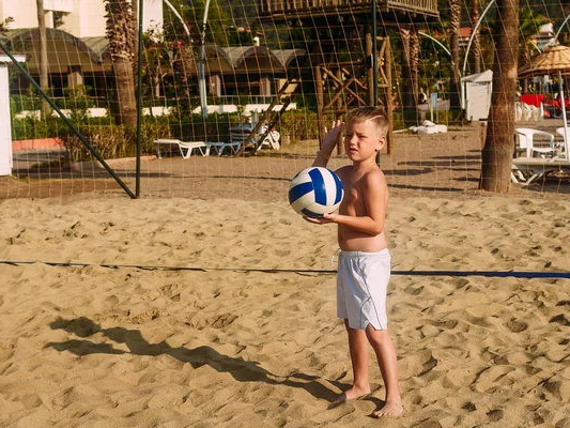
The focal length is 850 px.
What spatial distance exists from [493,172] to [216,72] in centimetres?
2977

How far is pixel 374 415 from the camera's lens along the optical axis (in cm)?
354

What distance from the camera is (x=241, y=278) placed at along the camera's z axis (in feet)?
19.9

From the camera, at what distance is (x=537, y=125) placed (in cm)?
2637

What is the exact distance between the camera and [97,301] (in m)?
5.54

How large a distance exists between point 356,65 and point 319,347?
44.6 feet

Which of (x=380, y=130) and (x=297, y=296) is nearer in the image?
(x=380, y=130)

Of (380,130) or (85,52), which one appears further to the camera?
(85,52)

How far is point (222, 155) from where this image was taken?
18092 mm

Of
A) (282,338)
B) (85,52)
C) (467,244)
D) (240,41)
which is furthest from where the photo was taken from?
(240,41)

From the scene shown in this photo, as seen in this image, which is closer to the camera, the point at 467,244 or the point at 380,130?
the point at 380,130

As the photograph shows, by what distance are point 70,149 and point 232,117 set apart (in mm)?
6331

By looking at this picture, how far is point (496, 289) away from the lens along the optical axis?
217 inches

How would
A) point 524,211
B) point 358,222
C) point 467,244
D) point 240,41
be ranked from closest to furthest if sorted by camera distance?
point 358,222
point 467,244
point 524,211
point 240,41

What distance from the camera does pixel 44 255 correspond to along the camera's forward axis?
6.94 meters

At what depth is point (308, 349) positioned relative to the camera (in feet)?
14.8

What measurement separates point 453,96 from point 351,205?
3181cm

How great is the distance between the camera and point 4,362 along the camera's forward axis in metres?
4.37

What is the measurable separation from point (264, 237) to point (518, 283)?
8.33 ft

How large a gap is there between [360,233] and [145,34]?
2379cm

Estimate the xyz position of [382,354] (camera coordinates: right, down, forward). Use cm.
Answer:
(41, 59, 356)

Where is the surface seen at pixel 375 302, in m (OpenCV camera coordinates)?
(0.38, 0.37, 3.52)

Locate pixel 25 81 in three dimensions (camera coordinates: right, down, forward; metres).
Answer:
(-10.79, -5.49, 35.13)
